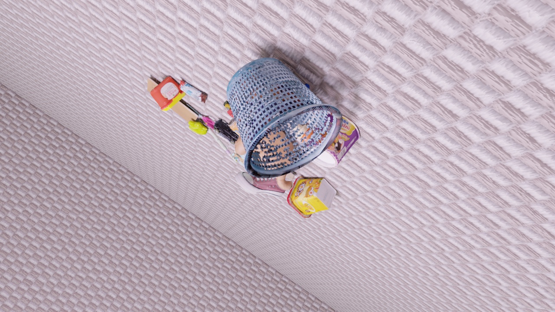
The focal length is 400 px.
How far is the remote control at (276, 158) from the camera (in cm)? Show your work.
Opposite edges: (252, 154), (295, 161)
Physical size across the view ≈ 13.6 cm
Size in pixels = sqrt((295 - 252)^2 + (161 - 154)^2) = 44 px
Distance = focal length * physical size / size in pixels = 400 * 13.6 / 44 = 123.6 cm
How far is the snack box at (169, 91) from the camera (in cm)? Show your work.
Opposite edges: (156, 102), (179, 83)
Physical size across the view ≈ 9.4 cm
Size in pixels = sqrt((179 - 156)^2 + (102 - 83)^2) = 30 px
Distance = focal length * physical size / size in pixels = 400 * 9.4 / 30 = 125.3 cm
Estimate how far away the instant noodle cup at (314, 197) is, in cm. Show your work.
Opposite edges: (287, 197), (334, 197)
Physical size across the view ≈ 15.4 cm
Size in pixels = 334 - 287 = 47 px
Distance = focal length * physical size / size in pixels = 400 * 15.4 / 47 = 131.1 cm
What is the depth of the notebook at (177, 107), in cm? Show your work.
Opposite edges: (147, 82), (196, 119)
Physical size across the view ≈ 21.9 cm
Size in pixels = sqrt((196 - 147)^2 + (119 - 82)^2) = 61 px
Distance = focal length * physical size / size in pixels = 400 * 21.9 / 61 = 143.6 cm
